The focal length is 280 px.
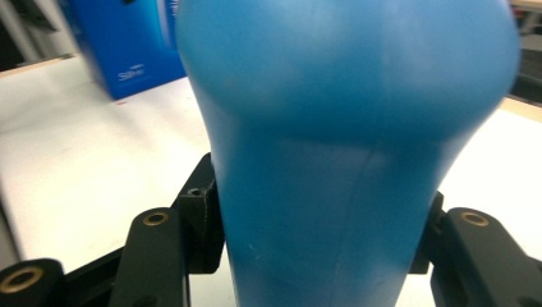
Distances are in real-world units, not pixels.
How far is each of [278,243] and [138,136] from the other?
311 millimetres

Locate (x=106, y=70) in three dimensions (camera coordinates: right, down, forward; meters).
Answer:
(-0.212, -0.107, 0.358)

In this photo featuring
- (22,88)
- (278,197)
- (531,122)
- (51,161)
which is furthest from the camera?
(22,88)

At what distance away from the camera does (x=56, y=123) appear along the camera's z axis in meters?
0.345

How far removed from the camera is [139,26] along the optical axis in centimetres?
35.8

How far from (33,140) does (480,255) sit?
16.34 inches

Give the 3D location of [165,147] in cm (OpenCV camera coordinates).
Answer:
(-11.7, -0.6, 30.9)

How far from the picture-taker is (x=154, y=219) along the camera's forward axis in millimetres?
70

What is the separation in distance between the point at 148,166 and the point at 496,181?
34.8cm

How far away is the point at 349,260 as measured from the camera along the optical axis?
60 millimetres

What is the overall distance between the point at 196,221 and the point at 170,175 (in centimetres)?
21.6

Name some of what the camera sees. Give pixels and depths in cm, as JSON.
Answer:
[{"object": "bottle", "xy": [345, 160], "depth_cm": 4.3}]

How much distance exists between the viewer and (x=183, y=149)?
30.8 cm

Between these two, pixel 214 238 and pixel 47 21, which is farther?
pixel 47 21

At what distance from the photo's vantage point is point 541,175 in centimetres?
27.5

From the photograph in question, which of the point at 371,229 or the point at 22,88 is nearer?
the point at 371,229

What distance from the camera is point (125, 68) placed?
1.223 feet

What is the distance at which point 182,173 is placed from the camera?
0.279 meters
